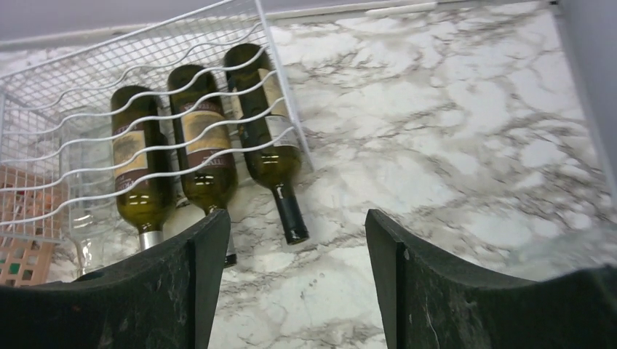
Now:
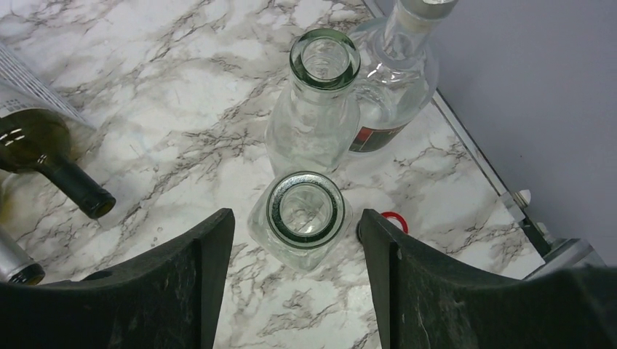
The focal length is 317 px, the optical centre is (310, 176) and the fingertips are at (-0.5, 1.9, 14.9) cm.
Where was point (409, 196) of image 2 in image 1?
out of view
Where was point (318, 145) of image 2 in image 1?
out of view
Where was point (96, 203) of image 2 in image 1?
[298, 235]
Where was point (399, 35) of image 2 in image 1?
out of view
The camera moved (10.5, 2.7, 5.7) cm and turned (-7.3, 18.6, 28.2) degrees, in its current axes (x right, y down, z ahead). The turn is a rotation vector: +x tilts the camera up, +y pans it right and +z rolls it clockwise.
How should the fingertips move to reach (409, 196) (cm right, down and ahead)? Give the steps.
In image 1: out of view, so can't triangulate
Depth ~ 38.5 cm
Right of the camera = (x - centre x) * depth / focal length = (409 - 310) * 38.5 / 317 = 12.0 cm
Down from the camera = (y - centre y) * depth / focal length = (196 - 176) * 38.5 / 317 = 2.4 cm
From the fingertips = (right, down, depth) - fingertips = (12.0, 2.4, 38.5) - (-0.5, 1.9, 14.9) = (12.5, 0.5, 23.6) cm
Would closing now pinch that exact spot? no
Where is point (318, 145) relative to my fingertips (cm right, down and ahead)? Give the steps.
In image 1: out of view, so can't triangulate
Depth ~ 17.7 cm
Right of the camera = (x - centre x) * depth / focal length = (318 - 310) * 17.7 / 317 = 0.4 cm
Down from the camera = (y - centre y) * depth / focal length = (145 - 176) * 17.7 / 317 = -1.7 cm
From the fingertips = (right, down, depth) - fingertips = (0.4, -1.7, 17.7) - (-0.5, 1.9, 14.9) = (0.9, -3.6, 2.8) cm
Would closing now pinch that exact spot? no
